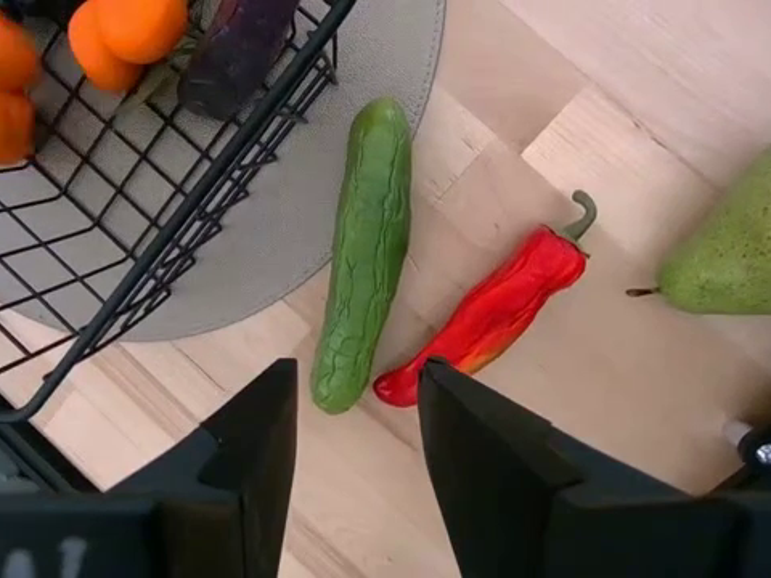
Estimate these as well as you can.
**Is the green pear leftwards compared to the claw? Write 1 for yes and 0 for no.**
0

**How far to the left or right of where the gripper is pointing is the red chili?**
right 7.2 cm

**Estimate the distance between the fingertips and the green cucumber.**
approx. 14.7 cm

